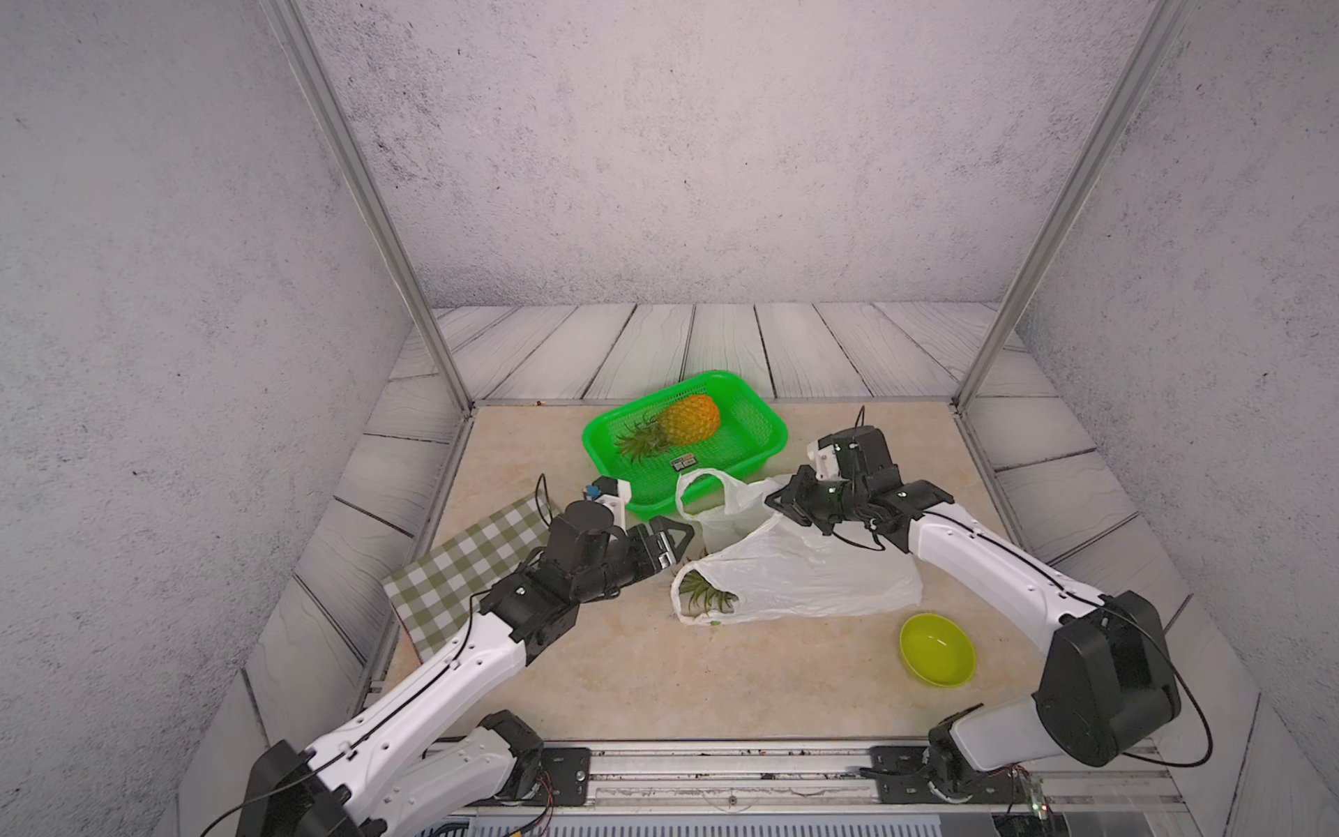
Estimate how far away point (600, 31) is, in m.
0.744
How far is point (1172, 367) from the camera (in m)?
0.734
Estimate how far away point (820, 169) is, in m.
0.882
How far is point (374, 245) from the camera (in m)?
0.936
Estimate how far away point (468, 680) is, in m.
0.483
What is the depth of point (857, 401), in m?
1.259
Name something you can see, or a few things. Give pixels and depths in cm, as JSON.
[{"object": "lime green bowl", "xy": [936, 651], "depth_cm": 85.4}, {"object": "aluminium base rail", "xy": [626, 778], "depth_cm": 75.9}]
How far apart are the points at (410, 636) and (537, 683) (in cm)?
23.2
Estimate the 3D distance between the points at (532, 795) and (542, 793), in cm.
1.4
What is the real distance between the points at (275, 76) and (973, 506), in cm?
133.1
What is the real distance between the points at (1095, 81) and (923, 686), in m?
0.947
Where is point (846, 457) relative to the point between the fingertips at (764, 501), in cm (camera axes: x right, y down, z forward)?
8.1, -7.6, -16.4
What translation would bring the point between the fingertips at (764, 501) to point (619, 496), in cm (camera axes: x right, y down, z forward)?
-21.6, -2.3, -12.9
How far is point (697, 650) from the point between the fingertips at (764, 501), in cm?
27.1
